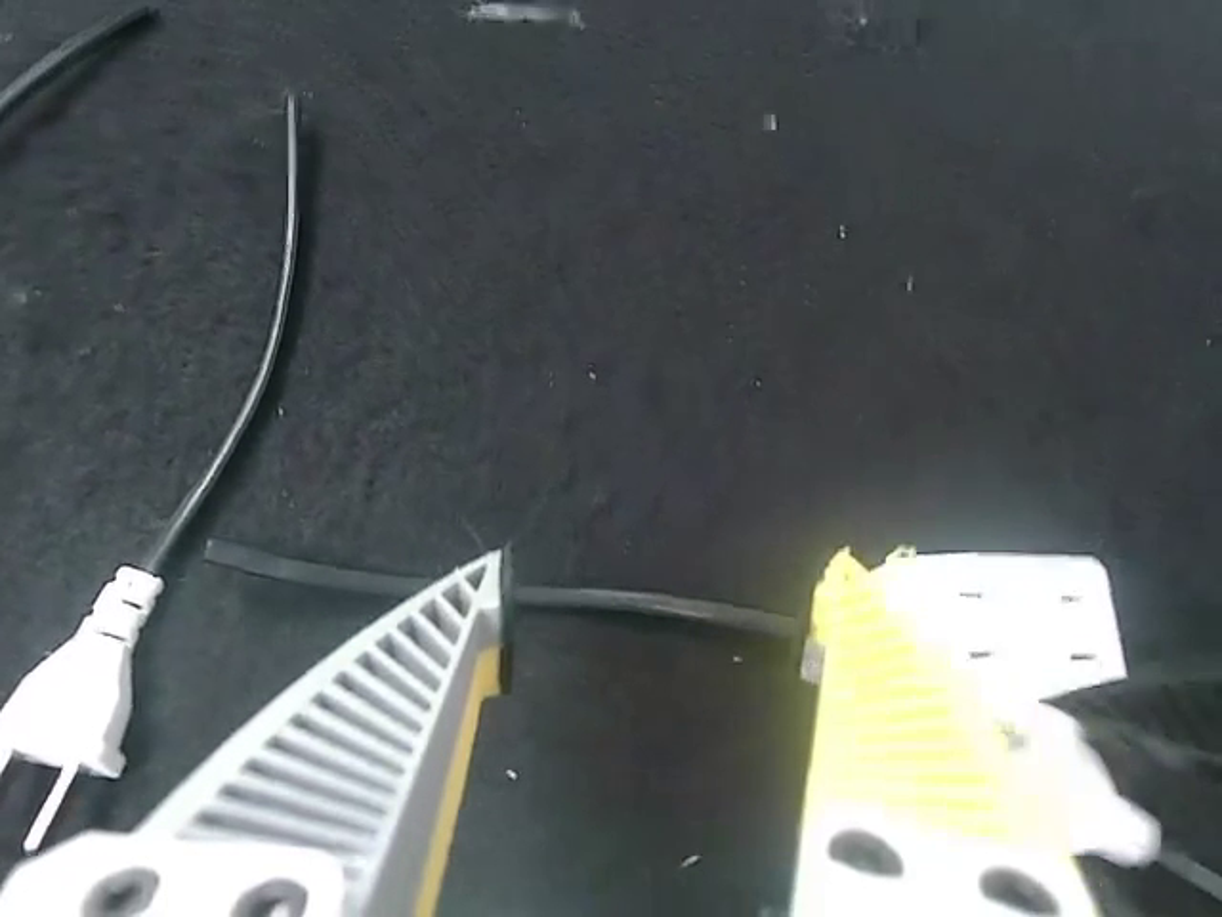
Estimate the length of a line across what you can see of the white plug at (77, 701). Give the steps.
True size ≈ 2.1 cm
Edges: (36, 665), (121, 739)
Size in the image = √((121 - 36)² + (739 - 665)²) = 113 px
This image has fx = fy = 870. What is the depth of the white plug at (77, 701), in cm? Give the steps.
Depth = focal length × true size / size in the image = 870 × 2.1 / 113 = 16.2 cm
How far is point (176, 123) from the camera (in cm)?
23.4
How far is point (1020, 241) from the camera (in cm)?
24.7
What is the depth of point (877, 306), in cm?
23.2
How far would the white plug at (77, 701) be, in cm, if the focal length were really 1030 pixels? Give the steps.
Depth = focal length × true size / size in the image = 1030 × 2.1 / 113 = 19.1 cm
